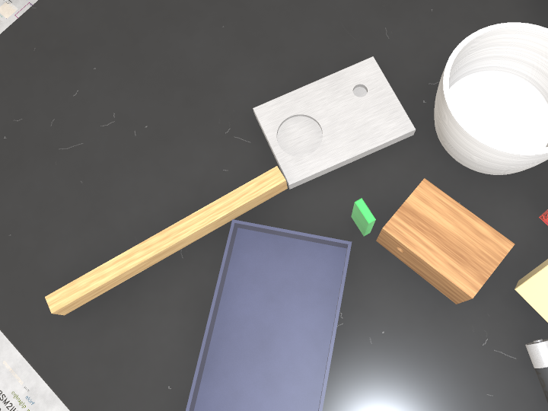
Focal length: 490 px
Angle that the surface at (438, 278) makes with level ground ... 90°
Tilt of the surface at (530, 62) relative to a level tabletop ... 83°
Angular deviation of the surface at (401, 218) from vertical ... 90°
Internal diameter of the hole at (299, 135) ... 4.6 cm
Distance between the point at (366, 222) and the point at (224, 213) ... 13.1 cm
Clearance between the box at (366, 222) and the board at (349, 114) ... 5.0 cm
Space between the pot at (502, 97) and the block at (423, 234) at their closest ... 4.7 cm
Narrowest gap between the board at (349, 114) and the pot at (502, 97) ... 1.9 cm
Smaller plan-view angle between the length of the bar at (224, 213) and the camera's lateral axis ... 30°
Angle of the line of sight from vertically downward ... 17°
